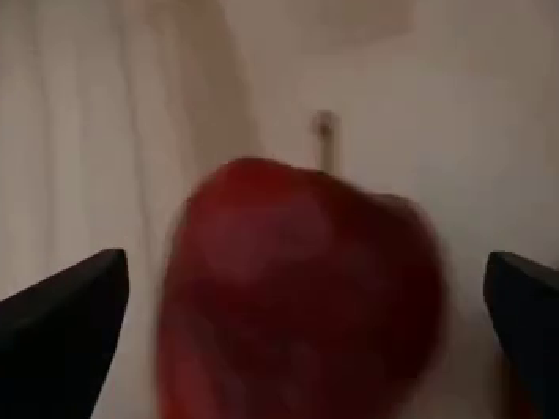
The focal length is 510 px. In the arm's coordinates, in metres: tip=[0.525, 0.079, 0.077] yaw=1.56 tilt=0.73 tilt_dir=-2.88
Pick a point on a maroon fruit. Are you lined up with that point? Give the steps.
Maroon fruit: pixel (298, 311)
Spot straight below the gripper: (317, 276)
Gap right in the image ≈ -0.005 m
Gap up in the image ≈ -0.007 m
Image right, in the arm's axes = (cos(yaw), sin(yaw)) = (cos(1.56), sin(1.56)) = (0.011, 1.000)
Image up, in the arm's axes = (-sin(yaw), cos(yaw)) = (-1.000, 0.011)
Move = gap right × image right + gap up × image up = -0.005 × (0.011, 1.000) + (-0.007) × (-1.000, 0.011) = (0.007, -0.005) m
Goal = tip + move = (0.525, 0.079) + (0.007, -0.005) = (0.532, 0.074) m
Distance to move = √(0.007² + (-0.005)²) = 0.009 m
Lined up (within 0.02 m)? 0.009 < 0.02, so yes
